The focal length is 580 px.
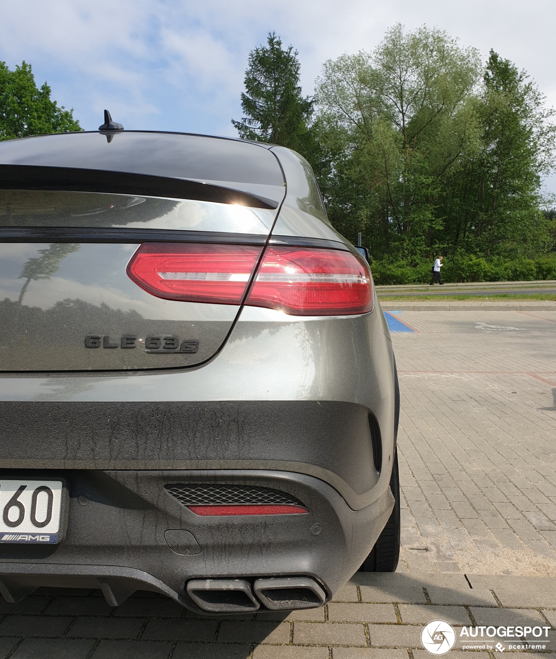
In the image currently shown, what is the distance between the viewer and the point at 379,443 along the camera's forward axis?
169 centimetres

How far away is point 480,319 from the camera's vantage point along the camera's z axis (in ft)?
52.1

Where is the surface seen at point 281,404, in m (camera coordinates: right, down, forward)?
(0.01, 0.19, 1.47)

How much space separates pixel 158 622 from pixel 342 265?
5.05 ft

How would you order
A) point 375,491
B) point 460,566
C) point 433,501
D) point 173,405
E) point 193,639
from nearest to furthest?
1. point 173,405
2. point 375,491
3. point 193,639
4. point 460,566
5. point 433,501

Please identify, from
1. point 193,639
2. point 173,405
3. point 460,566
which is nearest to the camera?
point 173,405

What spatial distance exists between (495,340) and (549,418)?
6.41 metres

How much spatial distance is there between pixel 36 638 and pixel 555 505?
9.07 ft

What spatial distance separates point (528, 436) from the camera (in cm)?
479

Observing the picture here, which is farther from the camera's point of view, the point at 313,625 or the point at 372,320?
the point at 313,625

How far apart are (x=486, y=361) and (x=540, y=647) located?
23.7 feet

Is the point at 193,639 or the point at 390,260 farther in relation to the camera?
the point at 390,260

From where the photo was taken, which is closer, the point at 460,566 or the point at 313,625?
the point at 313,625

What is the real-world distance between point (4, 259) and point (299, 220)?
0.81 metres

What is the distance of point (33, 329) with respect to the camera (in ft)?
4.87

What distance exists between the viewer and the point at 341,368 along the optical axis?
5.09 ft

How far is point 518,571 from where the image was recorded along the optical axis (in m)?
2.60

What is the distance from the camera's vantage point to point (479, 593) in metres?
2.40

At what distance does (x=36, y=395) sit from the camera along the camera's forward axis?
4.78 feet

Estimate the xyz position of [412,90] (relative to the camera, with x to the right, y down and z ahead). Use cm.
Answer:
(923, -1649, 4003)

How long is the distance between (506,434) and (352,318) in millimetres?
3748

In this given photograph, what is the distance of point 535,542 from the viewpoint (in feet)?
9.44

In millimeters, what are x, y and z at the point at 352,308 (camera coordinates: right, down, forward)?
(214, -61, 1660)
